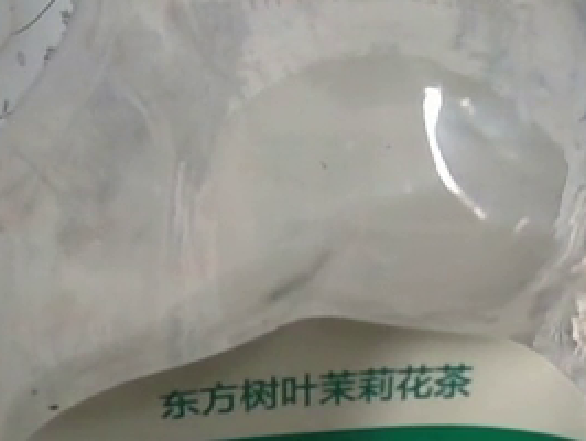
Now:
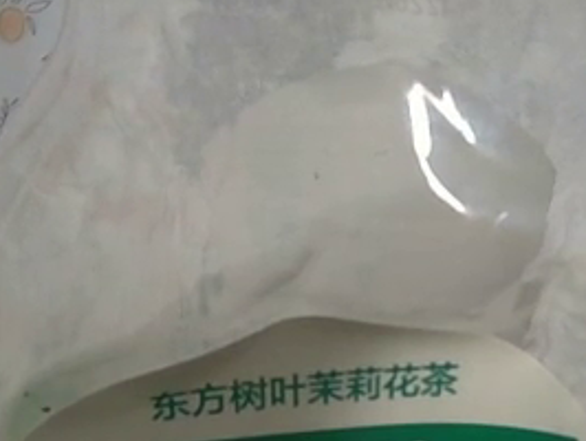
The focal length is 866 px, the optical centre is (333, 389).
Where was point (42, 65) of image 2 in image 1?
out of view
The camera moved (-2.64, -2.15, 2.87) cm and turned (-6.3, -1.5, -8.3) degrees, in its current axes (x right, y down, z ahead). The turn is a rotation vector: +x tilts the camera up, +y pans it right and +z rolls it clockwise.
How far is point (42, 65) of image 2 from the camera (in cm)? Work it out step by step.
Match in image 1: out of view, so can't triangulate
Depth ≈ 33.8 cm
